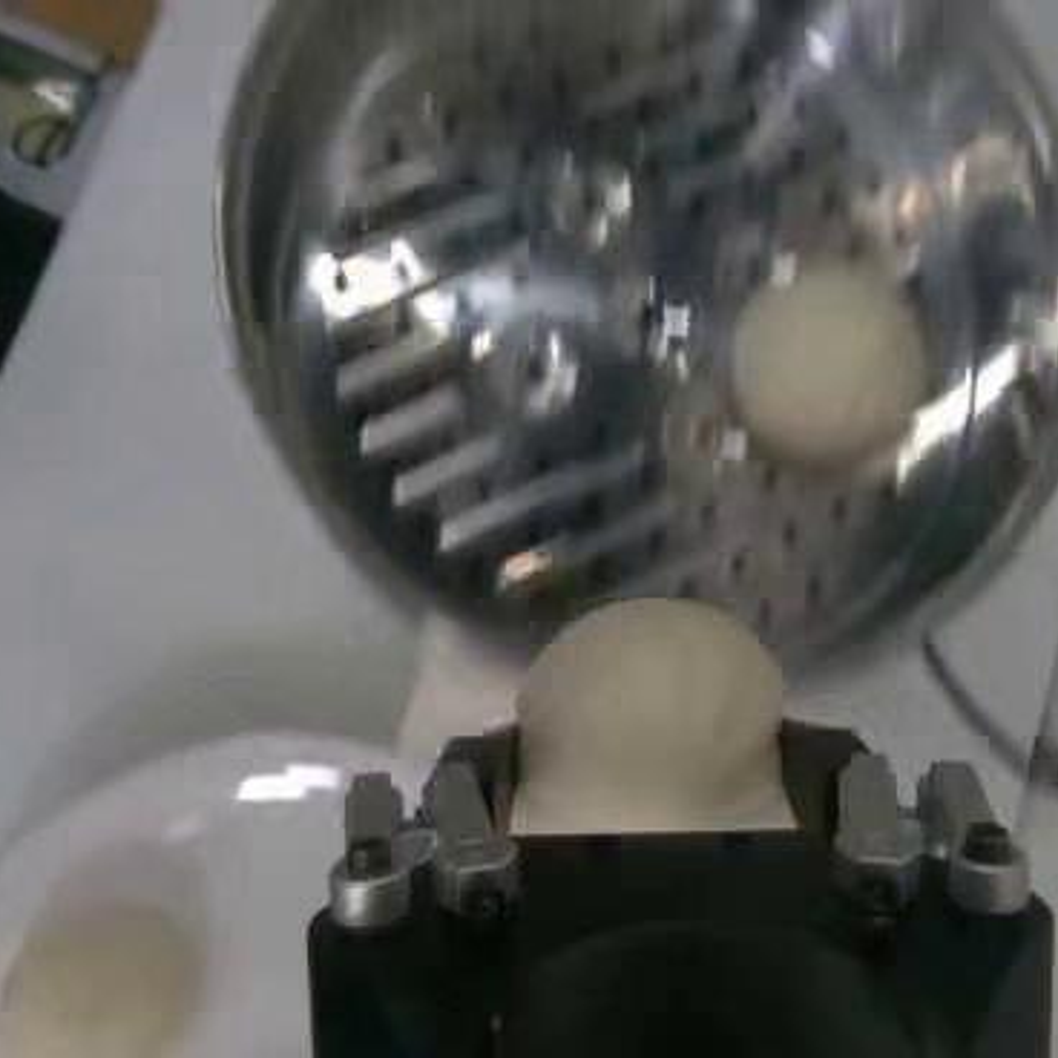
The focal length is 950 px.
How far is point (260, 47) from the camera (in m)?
0.293
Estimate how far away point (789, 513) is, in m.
0.373
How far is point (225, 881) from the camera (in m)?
0.457
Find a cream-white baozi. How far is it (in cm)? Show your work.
Pixel: (651, 720)
Edges: (518, 715), (780, 715)
Size in the image = 780 - 518 = 262 px
Real size ~ 6.2 cm
Distance from the camera = focal length * real size / size in the image = 950 * 6.2 / 262 = 22.5 cm
